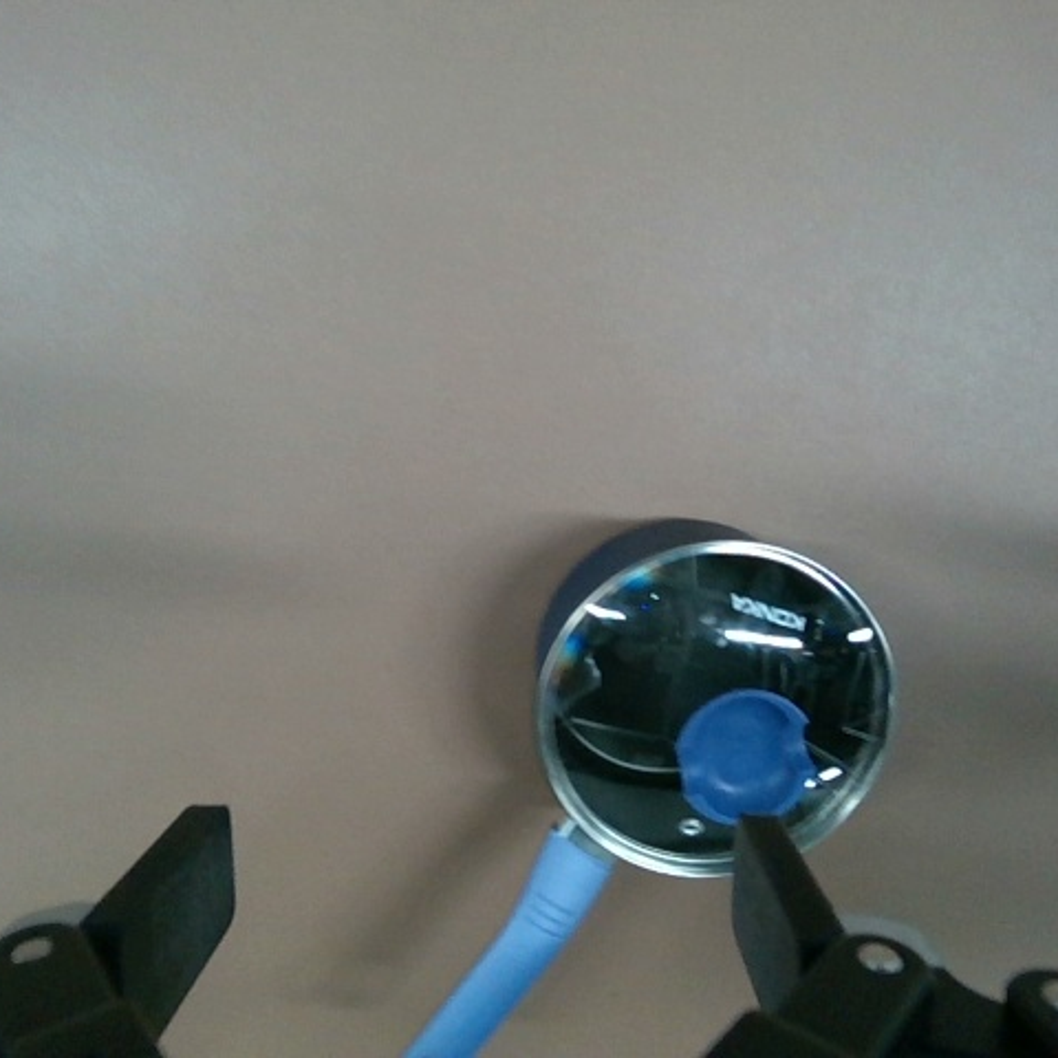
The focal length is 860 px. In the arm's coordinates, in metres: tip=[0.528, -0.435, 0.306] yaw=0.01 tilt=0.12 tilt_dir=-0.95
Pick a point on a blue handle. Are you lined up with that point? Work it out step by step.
Blue handle: pixel (567, 880)
Spot straight below the gripper: (481, 550)
Error right in the picture ≈ 0.037 m
Error up in the picture ≈ -0.152 m
Picture right, in the arm's axes = (cos(yaw), sin(yaw)) = (cos(0.01), sin(0.01)) = (1.000, 0.010)
Picture up, in the arm's axes = (-sin(yaw), cos(yaw)) = (-0.010, 1.000)
Move = error right * picture right + error up * picture up = 0.037 * (1.000, 0.010) + (-0.152) * (-0.010, 1.000) = (0.039, -0.152) m
New position = tip + move = (0.528, -0.435) + (0.039, -0.152) = (0.567, -0.587) m
Length of the move = sqrt(0.039^2 + (-0.152)^2) = 0.157 m
Lined up (within 0.02 m)? 0.157 >= 0.02, so no
